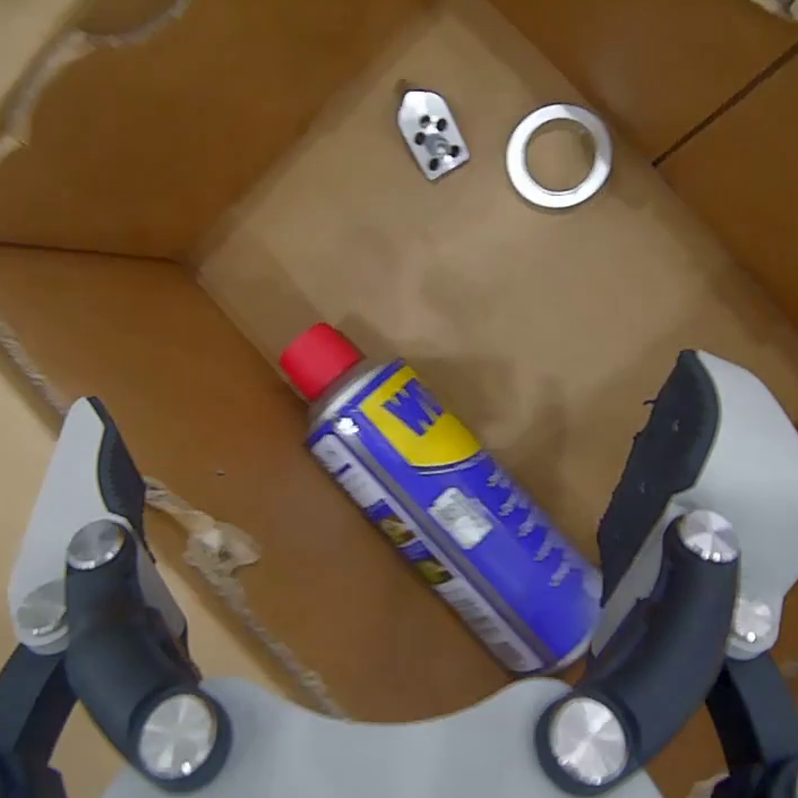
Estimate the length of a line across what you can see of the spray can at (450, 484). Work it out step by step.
Physical size ~ 6.0 cm
Edge pixels: (390, 540), (487, 451)
Size in pixels = sqrt((487 - 390)**2 + (540 - 451)**2) = 132 px
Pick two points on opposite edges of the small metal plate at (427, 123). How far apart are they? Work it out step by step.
Physical size ~ 4.2 cm
Edge pixels: (411, 91), (448, 171)
Size in pixels = sqrt((448 - 411)**2 + (171 - 91)**2) = 88 px
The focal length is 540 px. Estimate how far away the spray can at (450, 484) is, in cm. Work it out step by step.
Distance from the camera = focal length * physical size / size in pixels = 540 * 6.0 / 132 = 24.5 cm
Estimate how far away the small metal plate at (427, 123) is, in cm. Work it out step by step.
Distance from the camera = focal length * physical size / size in pixels = 540 * 4.2 / 88 = 25.8 cm
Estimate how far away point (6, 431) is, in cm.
16.8
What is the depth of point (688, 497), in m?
0.08
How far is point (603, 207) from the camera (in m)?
0.27
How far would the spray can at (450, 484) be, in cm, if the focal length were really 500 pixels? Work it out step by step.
Distance from the camera = focal length * physical size / size in pixels = 500 * 6.0 / 132 = 22.7 cm
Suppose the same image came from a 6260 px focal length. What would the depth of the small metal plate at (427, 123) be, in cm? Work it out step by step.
Distance from the camera = focal length * physical size / size in pixels = 6260 * 4.2 / 88 = 298.8 cm
